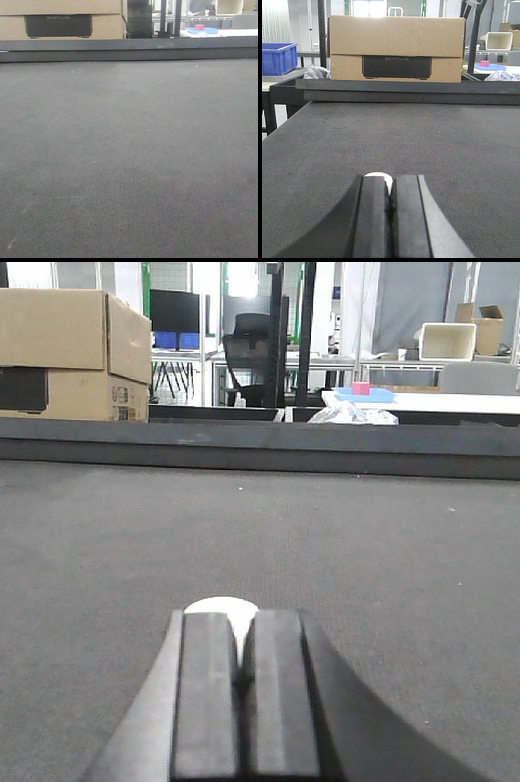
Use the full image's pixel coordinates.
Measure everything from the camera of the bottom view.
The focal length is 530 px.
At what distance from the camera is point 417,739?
0.08 meters

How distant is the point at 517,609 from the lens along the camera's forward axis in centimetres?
49.0

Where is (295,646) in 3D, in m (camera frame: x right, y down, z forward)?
(0.006, 0.023, 0.099)

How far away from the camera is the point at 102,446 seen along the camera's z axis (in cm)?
91.8

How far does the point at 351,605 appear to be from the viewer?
48.8cm

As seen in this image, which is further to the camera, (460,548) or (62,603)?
(460,548)

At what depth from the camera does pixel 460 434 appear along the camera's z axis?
90.3 centimetres

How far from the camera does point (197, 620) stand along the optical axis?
106 mm

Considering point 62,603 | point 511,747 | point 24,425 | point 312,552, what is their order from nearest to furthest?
point 511,747 → point 62,603 → point 312,552 → point 24,425

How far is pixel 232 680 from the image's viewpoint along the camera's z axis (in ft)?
0.30

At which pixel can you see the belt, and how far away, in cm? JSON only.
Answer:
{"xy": [57, 544], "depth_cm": 59.9}

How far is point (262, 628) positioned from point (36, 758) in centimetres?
26.2

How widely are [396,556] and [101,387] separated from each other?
23.33 inches

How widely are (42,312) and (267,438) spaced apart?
43.2 centimetres

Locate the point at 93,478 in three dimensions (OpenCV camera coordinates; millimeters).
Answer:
(-268, -71, 853)

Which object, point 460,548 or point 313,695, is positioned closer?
point 313,695

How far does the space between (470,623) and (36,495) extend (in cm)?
59.6

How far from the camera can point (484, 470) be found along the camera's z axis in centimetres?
91.0
